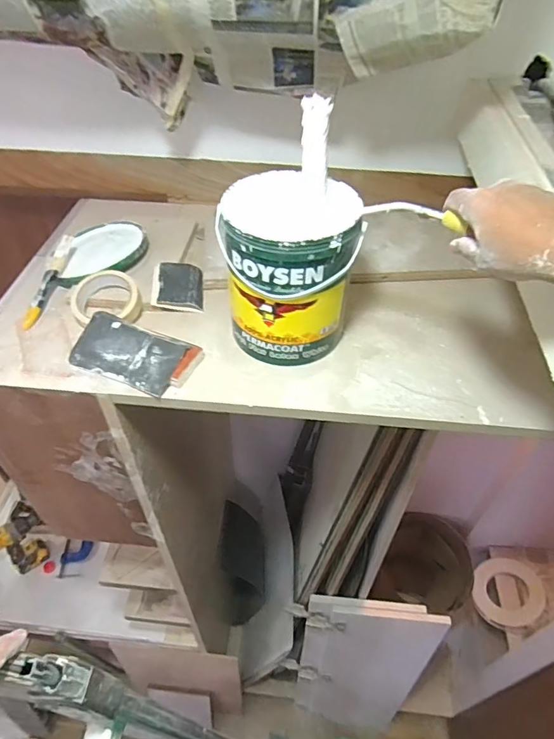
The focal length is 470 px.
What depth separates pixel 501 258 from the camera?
37.1 cm

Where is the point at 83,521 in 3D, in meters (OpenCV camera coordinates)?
(-0.369, 0.292, 0.905)

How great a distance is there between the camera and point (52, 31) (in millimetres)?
549

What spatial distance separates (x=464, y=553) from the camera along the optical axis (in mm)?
1895

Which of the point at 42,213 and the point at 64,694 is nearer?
the point at 64,694

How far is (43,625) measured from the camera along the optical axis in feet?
5.014

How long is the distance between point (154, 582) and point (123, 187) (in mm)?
899

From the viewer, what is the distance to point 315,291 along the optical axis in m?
0.566

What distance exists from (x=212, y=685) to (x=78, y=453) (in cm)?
150.9

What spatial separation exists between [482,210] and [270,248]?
22.3 cm

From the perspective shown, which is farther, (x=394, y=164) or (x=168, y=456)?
(x=168, y=456)

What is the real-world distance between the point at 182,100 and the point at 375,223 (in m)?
0.373

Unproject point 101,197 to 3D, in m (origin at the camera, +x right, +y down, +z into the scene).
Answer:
(-0.365, -0.358, 0.983)

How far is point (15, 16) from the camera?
0.531 meters

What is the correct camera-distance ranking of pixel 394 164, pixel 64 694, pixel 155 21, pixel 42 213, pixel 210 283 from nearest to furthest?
pixel 64 694 → pixel 155 21 → pixel 210 283 → pixel 394 164 → pixel 42 213

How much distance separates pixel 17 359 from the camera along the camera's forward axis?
0.653 metres

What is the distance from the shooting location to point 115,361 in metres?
0.633

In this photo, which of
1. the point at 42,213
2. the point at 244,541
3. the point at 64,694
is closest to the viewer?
the point at 64,694

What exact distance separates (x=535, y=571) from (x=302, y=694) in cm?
101.9

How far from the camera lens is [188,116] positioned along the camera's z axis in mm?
821

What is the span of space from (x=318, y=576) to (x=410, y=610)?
0.291 metres

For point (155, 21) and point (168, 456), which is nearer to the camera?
point (155, 21)

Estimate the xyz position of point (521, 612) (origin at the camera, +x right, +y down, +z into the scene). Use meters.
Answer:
(0.913, 0.909, 1.769)
